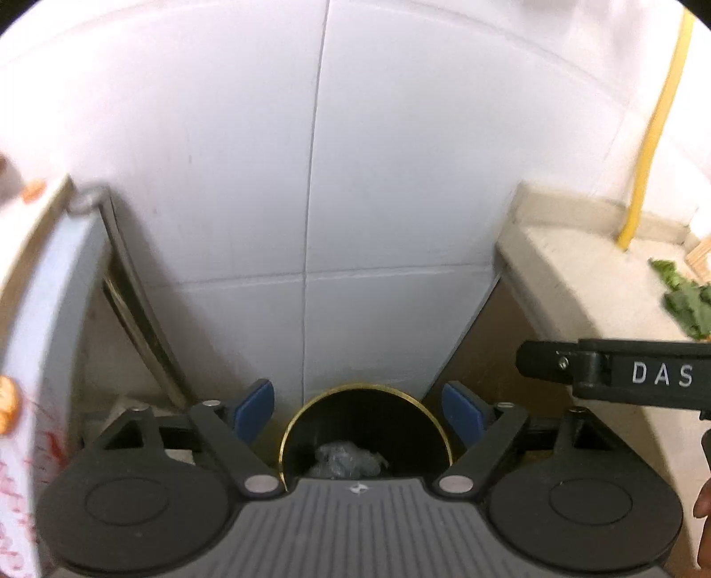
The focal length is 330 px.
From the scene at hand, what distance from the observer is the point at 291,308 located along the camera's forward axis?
1.131 feet

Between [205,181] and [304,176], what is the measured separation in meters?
0.076

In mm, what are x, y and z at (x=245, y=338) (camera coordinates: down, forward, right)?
(34, 365, -127)

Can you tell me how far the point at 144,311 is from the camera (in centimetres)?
25.9

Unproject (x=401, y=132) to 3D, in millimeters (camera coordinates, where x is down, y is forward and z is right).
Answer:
(-133, 225, 34)

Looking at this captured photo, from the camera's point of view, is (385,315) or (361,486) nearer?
(361,486)

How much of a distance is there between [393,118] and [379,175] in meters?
0.050

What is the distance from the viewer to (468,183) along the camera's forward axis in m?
0.272

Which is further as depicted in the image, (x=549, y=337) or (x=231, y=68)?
(x=549, y=337)

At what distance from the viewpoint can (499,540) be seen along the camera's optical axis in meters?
0.043

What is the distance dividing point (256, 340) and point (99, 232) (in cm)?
23.1

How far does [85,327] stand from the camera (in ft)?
0.446

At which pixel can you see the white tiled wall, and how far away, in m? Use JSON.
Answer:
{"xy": [222, 156], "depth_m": 0.208}

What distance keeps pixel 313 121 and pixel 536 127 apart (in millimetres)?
196

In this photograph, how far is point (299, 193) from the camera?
24.8cm

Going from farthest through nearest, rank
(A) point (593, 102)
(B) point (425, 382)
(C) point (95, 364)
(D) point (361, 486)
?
(B) point (425, 382)
(C) point (95, 364)
(A) point (593, 102)
(D) point (361, 486)

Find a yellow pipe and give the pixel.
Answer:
[653, 146]

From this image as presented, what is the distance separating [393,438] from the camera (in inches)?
19.55

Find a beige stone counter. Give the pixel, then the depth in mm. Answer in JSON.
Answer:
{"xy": [577, 275], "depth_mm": 254}

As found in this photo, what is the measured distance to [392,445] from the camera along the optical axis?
50.4 cm
